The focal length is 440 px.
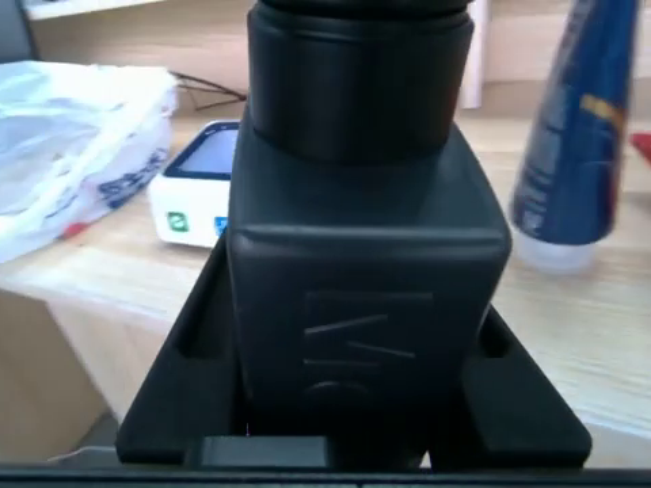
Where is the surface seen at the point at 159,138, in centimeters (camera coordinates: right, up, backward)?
(-18.5, 11.7, -48.1)

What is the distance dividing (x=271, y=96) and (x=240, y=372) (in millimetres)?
47

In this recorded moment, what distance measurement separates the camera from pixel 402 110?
0.200ft

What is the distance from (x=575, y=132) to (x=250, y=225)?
0.710 ft

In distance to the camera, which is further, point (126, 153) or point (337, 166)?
point (126, 153)

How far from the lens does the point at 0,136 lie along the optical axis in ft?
1.685

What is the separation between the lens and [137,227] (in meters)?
0.405

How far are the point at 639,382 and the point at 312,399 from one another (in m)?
0.224

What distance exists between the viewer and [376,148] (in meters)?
0.064

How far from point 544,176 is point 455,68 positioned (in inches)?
8.39

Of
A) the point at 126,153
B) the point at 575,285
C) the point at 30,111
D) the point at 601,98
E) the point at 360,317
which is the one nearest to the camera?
the point at 360,317

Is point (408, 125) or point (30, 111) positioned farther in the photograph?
point (30, 111)

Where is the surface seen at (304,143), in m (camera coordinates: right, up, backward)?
(-0.003, 0.015, -0.065)

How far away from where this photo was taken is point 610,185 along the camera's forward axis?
0.237 m

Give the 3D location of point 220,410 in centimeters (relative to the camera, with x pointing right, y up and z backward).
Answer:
(-1.7, -2.7, -6.9)

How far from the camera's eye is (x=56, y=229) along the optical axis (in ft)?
1.268

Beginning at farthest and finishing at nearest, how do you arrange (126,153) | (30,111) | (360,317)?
1. (30,111)
2. (126,153)
3. (360,317)

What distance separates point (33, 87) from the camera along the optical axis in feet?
1.693

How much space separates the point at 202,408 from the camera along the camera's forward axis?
0.069m

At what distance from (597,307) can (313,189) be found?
26.6 centimetres

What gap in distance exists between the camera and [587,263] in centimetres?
29.6

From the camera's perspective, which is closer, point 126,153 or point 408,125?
point 408,125

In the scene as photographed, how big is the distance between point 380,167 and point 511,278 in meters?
0.257
